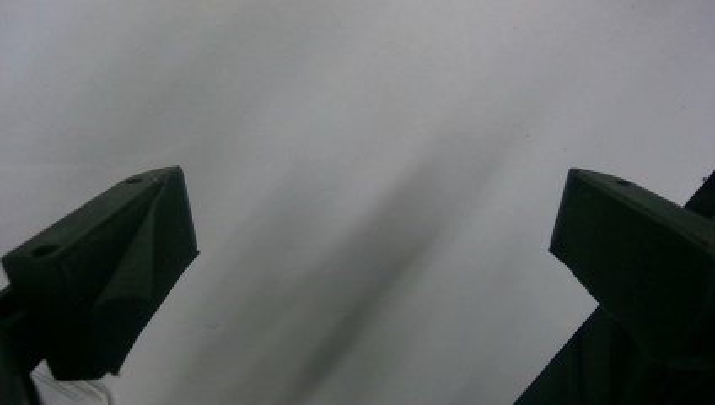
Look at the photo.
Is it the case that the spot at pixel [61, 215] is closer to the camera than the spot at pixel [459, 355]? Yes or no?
yes
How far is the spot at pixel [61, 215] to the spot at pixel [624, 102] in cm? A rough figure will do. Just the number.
20
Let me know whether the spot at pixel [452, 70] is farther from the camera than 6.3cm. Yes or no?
yes
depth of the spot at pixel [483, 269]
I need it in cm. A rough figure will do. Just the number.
14
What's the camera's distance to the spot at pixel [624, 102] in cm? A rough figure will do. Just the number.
14
